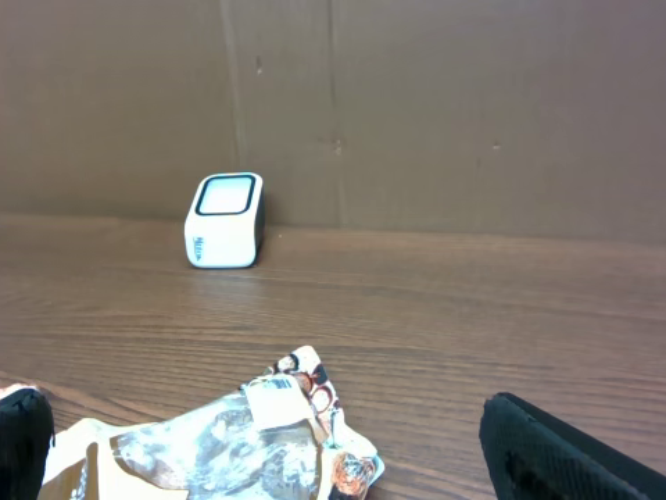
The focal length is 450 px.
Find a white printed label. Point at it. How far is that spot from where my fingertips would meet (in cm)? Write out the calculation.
Where the fingertips would meet: pixel (268, 413), depth ≈ 9.5 cm
White printed label: pixel (278, 402), depth ≈ 30.9 cm
Ahead = object depth − fingertip depth = 30.9 − 9.5 = 21.4 cm
Right of the fingertips ≈ 0.6 cm
Down from the fingertips ≈ 7.1 cm
Straight-line distance = √(ahead² + right² + down²) = √(21.4² + 0.6² + 7.1²) = 22.6 cm
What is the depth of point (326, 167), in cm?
62.1
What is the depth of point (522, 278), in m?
0.476
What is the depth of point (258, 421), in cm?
29.7
